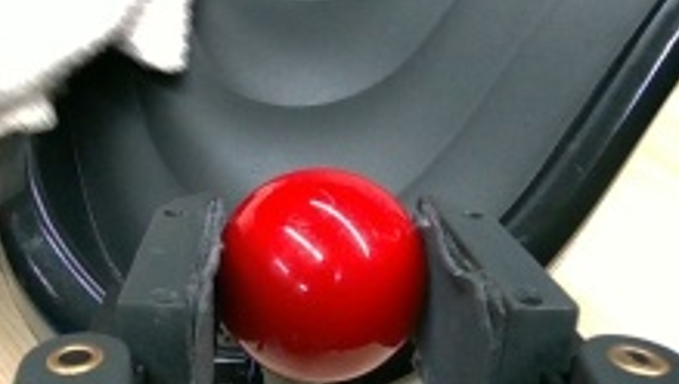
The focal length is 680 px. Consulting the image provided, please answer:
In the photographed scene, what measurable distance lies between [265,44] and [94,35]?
0.049 meters

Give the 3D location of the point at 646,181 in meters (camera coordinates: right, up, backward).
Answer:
(0.149, 0.005, -0.351)

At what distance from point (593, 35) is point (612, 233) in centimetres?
18.3

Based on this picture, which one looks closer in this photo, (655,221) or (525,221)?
(525,221)

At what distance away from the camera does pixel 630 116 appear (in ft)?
0.479

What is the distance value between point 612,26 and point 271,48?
0.282 ft

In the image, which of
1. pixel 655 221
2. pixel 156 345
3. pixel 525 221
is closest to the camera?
pixel 156 345

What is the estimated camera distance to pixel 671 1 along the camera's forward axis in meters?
0.152

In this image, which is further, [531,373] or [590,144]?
[590,144]

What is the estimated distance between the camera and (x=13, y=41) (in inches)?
5.78

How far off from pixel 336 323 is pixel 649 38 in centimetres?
10.5

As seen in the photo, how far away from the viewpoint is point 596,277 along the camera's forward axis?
0.301 metres

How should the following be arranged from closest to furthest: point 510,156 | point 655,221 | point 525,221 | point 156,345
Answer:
point 156,345
point 525,221
point 510,156
point 655,221

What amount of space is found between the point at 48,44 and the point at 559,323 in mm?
132

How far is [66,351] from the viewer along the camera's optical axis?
0.211 ft

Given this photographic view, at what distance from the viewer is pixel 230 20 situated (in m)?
0.197

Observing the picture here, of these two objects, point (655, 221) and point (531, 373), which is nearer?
point (531, 373)

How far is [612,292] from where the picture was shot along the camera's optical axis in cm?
29.6

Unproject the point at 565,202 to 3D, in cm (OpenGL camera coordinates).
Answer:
(4.1, -0.2, -13.0)

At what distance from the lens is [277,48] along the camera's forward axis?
7.49 inches

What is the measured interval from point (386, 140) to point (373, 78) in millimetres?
20

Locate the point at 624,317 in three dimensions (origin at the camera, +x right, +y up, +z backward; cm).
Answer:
(11.5, -5.2, -28.9)

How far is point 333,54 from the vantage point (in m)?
0.186
